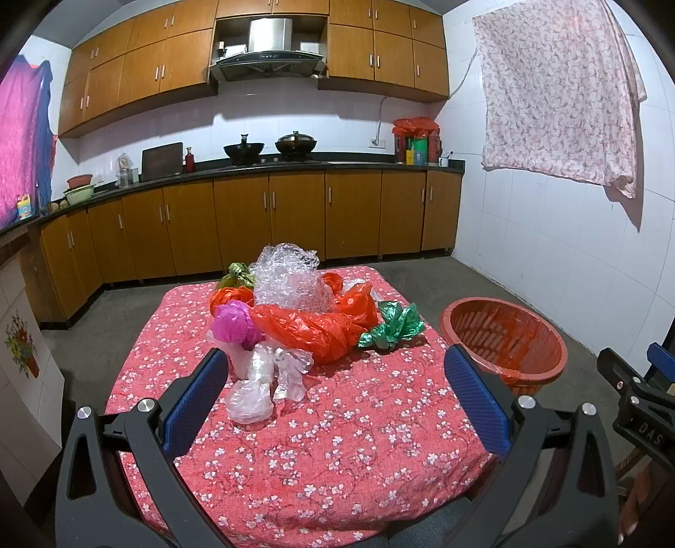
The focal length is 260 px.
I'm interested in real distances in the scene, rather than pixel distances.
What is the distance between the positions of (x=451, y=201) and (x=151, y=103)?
2.73m

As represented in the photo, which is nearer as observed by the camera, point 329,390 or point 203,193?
point 329,390

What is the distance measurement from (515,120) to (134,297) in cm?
299.0

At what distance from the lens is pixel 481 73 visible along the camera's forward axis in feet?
4.40

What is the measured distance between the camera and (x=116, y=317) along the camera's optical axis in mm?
1247

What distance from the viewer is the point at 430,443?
9.05 inches

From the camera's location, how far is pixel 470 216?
1.90m

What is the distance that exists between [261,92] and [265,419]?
2402mm

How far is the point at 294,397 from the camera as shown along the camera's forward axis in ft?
0.93

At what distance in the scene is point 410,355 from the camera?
366mm

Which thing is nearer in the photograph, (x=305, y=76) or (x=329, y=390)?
(x=329, y=390)

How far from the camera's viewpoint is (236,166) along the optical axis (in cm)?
168.5

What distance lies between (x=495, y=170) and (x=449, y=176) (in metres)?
0.42

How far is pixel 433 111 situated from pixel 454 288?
1.77 metres

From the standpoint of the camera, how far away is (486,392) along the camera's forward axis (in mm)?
74

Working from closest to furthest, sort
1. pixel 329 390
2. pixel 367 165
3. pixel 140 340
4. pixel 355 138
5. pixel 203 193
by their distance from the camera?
pixel 329 390 → pixel 140 340 → pixel 203 193 → pixel 367 165 → pixel 355 138

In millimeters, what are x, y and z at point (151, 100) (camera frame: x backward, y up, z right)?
(-1353, 1427, -1528)

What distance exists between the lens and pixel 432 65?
1.64 m

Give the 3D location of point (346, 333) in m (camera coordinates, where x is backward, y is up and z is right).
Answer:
(-0.350, -0.081, 0.013)

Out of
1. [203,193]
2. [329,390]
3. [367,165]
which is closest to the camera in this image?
[329,390]

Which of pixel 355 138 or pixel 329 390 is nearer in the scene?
pixel 329 390

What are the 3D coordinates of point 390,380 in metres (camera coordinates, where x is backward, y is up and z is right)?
(-0.323, -0.141, 0.071)

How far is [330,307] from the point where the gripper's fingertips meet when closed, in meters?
0.29

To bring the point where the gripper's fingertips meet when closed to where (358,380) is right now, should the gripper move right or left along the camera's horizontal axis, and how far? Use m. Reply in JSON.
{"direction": "right", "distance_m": 0.028}

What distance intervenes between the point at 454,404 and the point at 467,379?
24.7 centimetres

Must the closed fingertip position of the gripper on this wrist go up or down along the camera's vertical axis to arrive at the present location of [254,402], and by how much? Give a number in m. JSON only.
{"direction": "down", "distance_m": 0.109}

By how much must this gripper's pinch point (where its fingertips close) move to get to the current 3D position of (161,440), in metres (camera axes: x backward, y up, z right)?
(0.078, -0.015, -0.053)
